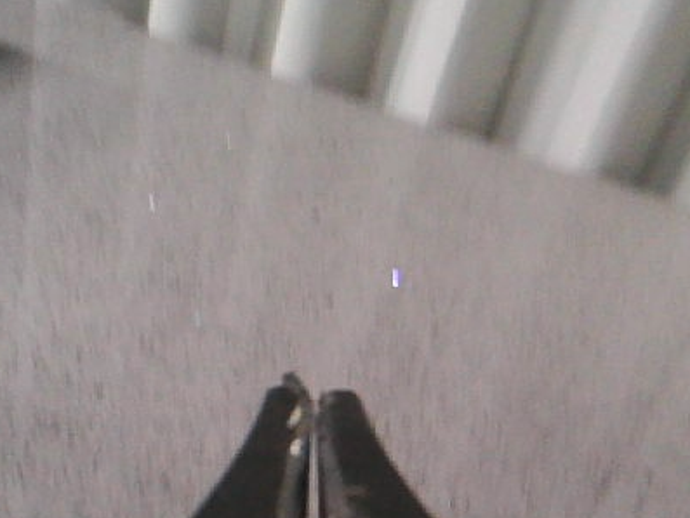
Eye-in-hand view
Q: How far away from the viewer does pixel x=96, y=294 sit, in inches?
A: It's roughly 16.9 in from the lens.
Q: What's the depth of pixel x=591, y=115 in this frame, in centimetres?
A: It's 68.1 cm away.
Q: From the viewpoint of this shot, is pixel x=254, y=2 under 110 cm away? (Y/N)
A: Y
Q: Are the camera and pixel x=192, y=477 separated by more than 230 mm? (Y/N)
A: Y
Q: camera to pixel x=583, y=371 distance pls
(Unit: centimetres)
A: Estimated at 46.9 cm.
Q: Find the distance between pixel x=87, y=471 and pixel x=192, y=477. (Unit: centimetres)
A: They're about 4.1 cm apart.
